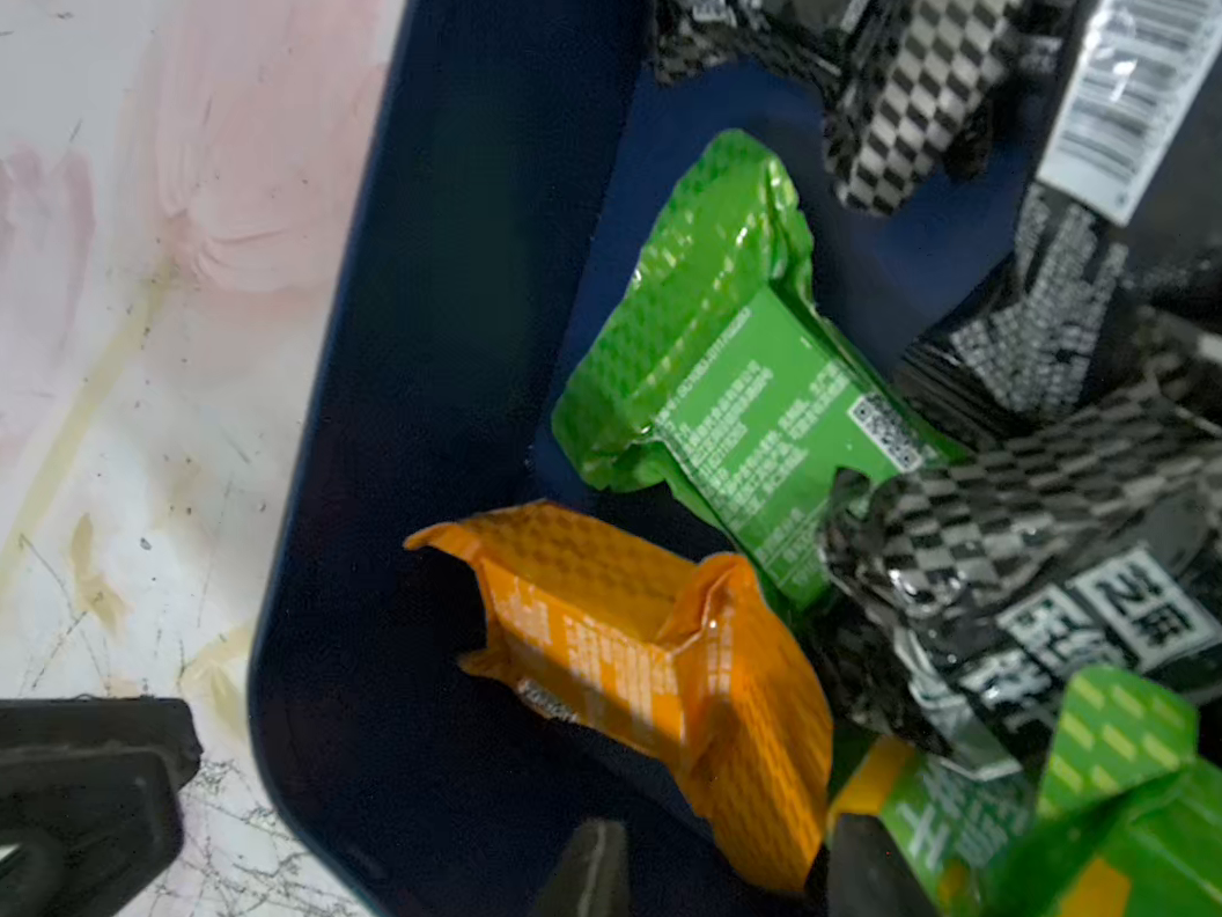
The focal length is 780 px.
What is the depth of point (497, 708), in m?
0.156
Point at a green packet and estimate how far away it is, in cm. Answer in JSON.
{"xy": [724, 396], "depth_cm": 13.0}
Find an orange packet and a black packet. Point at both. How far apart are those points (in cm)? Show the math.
Orange packet: at (640, 643), depth ≈ 11.9 cm
Black packet: at (1088, 545), depth ≈ 8.8 cm
Difference in the image plane ≈ 5.7 cm
Depth difference = 11.9 - 8.8 = 3.1 cm
Straight-line distance = √(difference in the image plane² + depth difference²) = √(5.7² + 3.1²) = 6.5 cm
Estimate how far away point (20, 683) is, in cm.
26.1
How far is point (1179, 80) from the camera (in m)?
0.085
